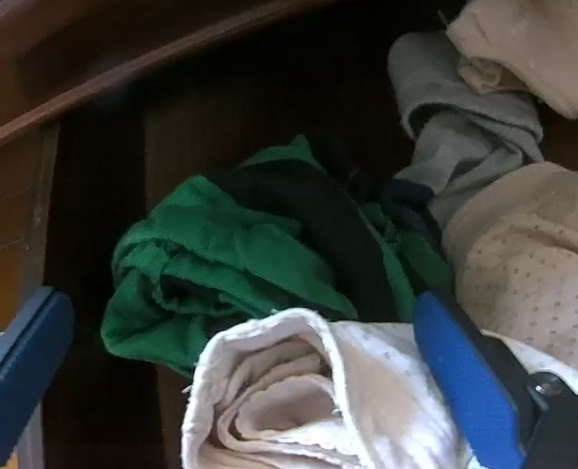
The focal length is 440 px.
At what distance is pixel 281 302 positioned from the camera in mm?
138

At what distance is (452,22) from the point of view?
154 mm

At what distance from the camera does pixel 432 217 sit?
19.0 cm

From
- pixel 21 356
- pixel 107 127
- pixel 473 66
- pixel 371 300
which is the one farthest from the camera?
pixel 107 127

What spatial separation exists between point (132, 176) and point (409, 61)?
0.510 ft

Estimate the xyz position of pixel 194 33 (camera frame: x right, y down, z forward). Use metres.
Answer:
(-0.030, -0.065, 0.132)

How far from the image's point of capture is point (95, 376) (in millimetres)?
149

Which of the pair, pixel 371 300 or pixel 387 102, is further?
pixel 387 102

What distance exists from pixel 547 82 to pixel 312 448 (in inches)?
6.92

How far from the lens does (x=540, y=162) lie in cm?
17.1

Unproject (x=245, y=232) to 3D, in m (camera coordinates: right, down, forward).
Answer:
(-0.014, -0.001, 0.141)

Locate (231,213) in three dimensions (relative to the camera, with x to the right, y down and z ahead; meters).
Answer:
(-0.019, -0.007, 0.147)

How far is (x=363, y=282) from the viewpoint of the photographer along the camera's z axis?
0.480ft

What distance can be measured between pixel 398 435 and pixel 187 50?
0.424 ft

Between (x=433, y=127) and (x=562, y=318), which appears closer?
(x=562, y=318)

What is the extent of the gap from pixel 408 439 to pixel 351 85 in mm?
191

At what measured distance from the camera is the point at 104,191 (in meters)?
0.19

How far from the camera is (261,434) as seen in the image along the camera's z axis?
10.3 centimetres

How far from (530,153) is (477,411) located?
5.59 inches

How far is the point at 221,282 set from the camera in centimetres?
13.6

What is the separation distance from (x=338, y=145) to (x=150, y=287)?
108 mm

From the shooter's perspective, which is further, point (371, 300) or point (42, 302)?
point (371, 300)

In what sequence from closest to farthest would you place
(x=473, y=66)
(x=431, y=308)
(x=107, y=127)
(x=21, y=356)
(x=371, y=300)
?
(x=21, y=356)
(x=431, y=308)
(x=371, y=300)
(x=473, y=66)
(x=107, y=127)
